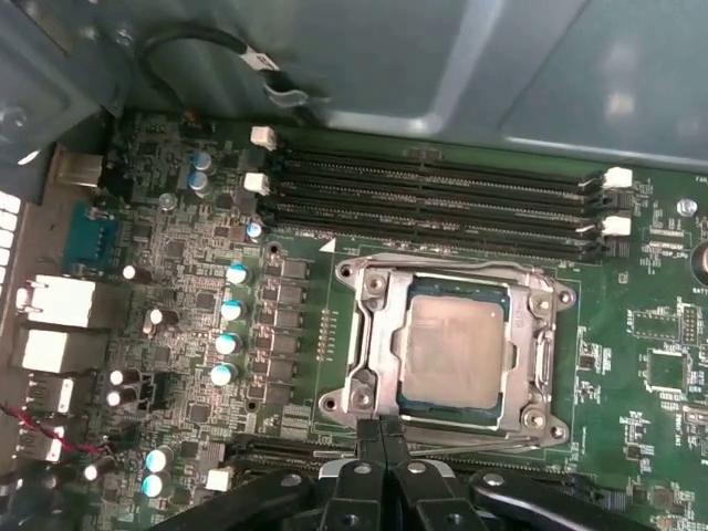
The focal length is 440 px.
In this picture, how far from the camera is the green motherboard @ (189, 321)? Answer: roughly 18.5 centimeters
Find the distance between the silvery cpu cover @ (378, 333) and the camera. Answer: roughly 17.9 centimeters
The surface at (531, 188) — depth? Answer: roughly 19.2 centimeters
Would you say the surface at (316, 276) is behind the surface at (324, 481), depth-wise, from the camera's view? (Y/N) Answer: Y
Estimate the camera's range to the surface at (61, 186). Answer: roughly 17.0 centimeters
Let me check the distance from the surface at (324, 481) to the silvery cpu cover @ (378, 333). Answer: roughly 7.5 centimeters
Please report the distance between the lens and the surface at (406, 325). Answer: roughly 17.9 centimeters
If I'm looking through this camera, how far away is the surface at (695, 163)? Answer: roughly 18.9 centimeters
